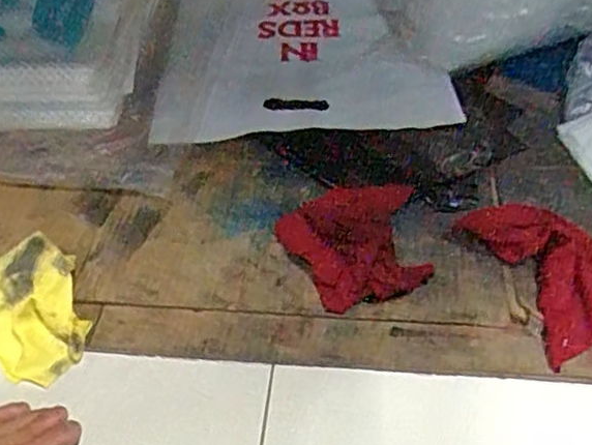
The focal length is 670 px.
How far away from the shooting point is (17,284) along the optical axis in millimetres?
578

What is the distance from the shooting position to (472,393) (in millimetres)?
523

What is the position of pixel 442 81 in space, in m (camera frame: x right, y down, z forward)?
(0.176, -0.170, 0.816)

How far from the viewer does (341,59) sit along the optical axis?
0.85m

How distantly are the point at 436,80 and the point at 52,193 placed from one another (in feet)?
1.53

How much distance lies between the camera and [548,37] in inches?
31.42

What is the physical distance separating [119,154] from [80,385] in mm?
283

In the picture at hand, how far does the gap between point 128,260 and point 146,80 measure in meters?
0.54

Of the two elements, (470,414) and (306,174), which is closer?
(470,414)

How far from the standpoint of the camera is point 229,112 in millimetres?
1022

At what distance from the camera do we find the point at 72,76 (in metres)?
0.78

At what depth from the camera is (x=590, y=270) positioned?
569 mm

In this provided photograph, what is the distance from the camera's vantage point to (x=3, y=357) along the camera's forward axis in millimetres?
554

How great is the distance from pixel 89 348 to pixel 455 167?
399 mm

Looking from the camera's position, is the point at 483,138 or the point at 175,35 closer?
the point at 483,138

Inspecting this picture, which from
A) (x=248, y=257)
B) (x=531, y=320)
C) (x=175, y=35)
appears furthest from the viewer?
(x=175, y=35)

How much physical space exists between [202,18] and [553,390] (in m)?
0.73

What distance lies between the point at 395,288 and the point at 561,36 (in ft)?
1.37

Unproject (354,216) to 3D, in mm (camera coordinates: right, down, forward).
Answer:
(55, -5, 637)

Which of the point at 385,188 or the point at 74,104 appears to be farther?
the point at 74,104

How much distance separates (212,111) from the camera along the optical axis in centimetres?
104.1

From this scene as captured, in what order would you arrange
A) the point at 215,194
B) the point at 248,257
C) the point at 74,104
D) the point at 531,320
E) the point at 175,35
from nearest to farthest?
1. the point at 531,320
2. the point at 248,257
3. the point at 215,194
4. the point at 74,104
5. the point at 175,35

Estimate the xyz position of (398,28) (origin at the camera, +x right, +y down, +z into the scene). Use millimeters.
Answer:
(140, -265, 922)
